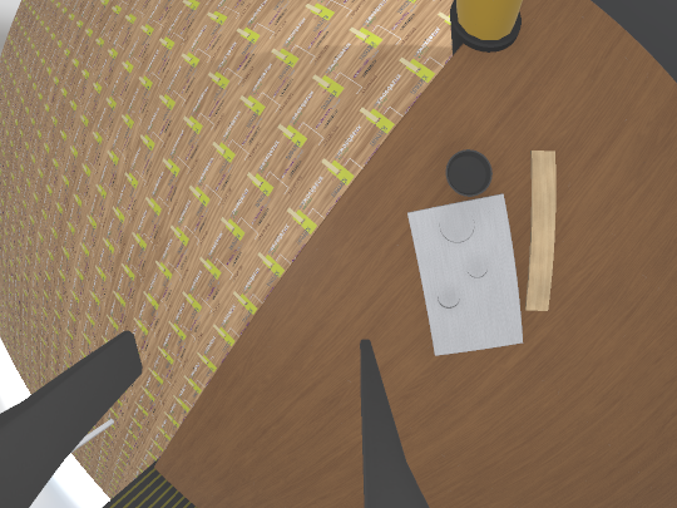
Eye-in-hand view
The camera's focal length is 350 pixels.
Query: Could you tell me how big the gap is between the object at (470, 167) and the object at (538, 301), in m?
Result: roughly 0.056 m
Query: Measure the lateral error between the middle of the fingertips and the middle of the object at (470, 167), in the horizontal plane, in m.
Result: roughly 0.098 m
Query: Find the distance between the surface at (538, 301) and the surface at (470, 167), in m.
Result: roughly 0.189 m
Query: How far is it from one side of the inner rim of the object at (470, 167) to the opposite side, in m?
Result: roughly 0.048 m
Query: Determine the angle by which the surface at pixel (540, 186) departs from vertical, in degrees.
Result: roughly 90°
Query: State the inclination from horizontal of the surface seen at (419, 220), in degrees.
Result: roughly 0°
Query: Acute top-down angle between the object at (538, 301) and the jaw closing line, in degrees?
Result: roughly 89°
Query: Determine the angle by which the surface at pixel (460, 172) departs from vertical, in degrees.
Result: roughly 90°
